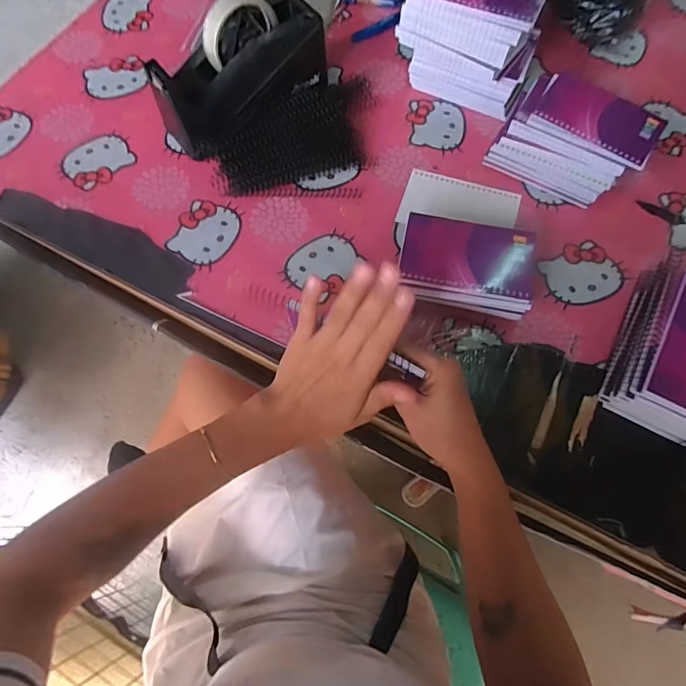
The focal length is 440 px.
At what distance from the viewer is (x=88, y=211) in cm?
52.8

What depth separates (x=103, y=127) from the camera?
573 mm

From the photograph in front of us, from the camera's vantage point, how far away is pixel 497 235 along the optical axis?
449 mm

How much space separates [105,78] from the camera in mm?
611

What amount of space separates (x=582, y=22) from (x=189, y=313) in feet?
2.054

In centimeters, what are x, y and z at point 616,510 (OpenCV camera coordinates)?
(24.6, 15.1, 38.5)

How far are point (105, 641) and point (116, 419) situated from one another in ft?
2.140

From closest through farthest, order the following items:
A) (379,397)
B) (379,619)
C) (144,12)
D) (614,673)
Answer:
(379,397) → (379,619) → (144,12) → (614,673)

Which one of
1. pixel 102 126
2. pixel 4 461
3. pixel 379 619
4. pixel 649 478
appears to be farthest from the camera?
pixel 4 461

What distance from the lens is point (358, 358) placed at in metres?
0.349

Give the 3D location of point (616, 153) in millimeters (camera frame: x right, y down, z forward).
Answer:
(294, -203, 465)

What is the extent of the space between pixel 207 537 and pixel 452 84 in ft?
2.087

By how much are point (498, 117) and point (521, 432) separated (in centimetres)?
39.4

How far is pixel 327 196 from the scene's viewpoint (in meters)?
0.522

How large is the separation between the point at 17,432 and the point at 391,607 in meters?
1.380

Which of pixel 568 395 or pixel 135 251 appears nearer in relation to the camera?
pixel 568 395

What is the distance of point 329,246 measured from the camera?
1.621 ft

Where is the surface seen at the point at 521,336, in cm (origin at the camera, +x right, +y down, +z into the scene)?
(18.4, -0.7, 44.6)

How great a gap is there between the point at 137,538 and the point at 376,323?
0.818 feet

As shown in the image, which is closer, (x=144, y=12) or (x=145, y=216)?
(x=145, y=216)

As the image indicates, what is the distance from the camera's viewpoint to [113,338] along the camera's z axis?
4.701 feet

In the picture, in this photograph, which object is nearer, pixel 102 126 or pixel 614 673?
pixel 102 126

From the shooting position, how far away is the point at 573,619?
115.1 cm
